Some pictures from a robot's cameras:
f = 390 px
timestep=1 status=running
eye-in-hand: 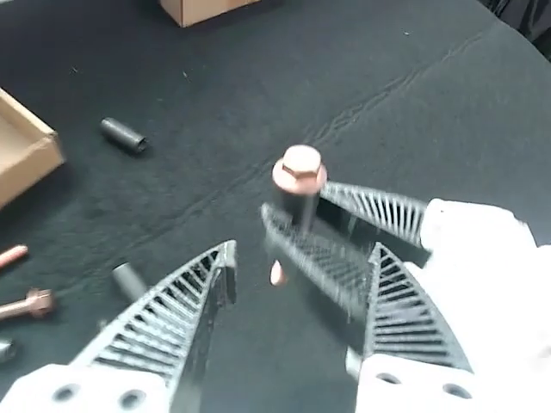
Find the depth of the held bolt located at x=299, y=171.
13.7 cm
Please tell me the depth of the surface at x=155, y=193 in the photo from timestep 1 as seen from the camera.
32.8 cm
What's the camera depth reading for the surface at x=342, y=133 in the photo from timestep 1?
39.7 cm
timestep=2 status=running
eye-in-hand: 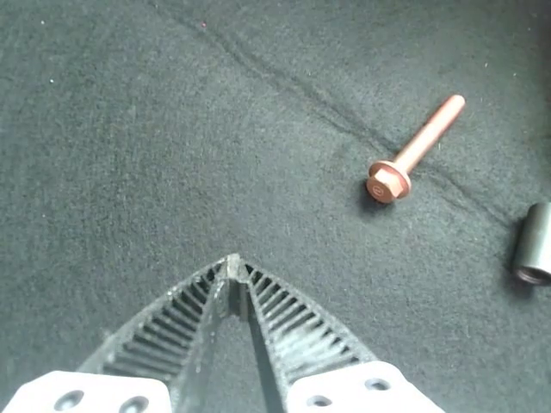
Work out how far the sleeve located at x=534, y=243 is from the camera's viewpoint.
16.4 cm
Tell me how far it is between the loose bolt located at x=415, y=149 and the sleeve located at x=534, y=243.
6.2 cm
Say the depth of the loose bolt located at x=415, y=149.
17.3 cm
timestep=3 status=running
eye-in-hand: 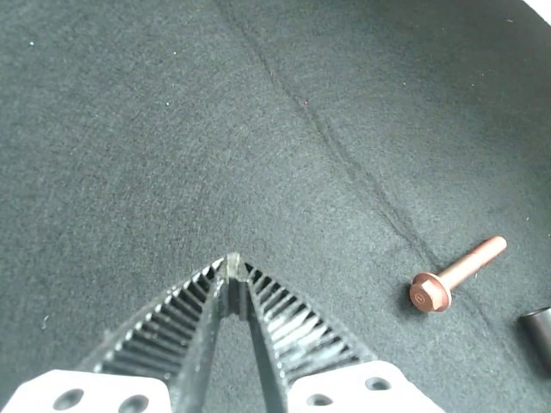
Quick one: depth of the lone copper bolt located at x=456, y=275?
19.0 cm
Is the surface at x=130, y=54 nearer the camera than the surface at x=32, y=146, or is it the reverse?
The surface at x=32, y=146
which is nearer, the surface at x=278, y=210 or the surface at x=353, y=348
The surface at x=353, y=348
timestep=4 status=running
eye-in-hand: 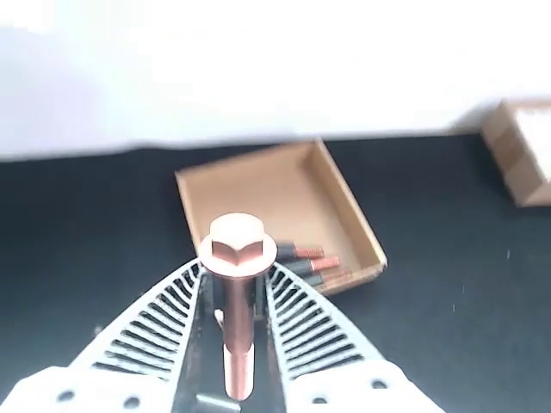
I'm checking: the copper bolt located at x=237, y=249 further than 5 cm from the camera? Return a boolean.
True
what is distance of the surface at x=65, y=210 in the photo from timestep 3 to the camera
16.3 cm
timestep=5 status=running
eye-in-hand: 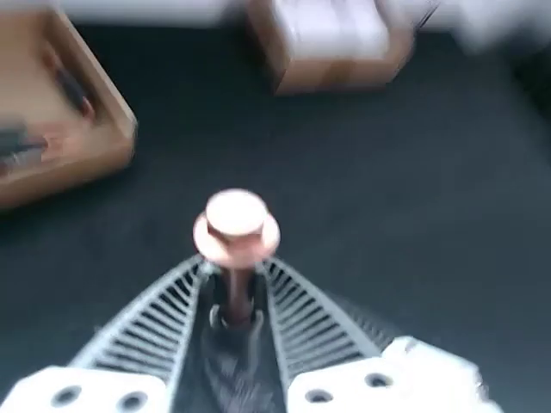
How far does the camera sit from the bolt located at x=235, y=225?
10.1 cm
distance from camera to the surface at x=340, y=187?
38.5 cm
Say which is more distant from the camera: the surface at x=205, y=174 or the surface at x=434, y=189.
The surface at x=434, y=189
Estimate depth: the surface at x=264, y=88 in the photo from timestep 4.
38.5 cm
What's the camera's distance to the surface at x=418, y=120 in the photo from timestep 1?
42.6 cm
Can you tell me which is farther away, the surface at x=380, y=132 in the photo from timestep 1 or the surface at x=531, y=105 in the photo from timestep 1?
The surface at x=531, y=105 in the photo from timestep 1
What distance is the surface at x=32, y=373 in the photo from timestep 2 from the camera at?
13.8 cm
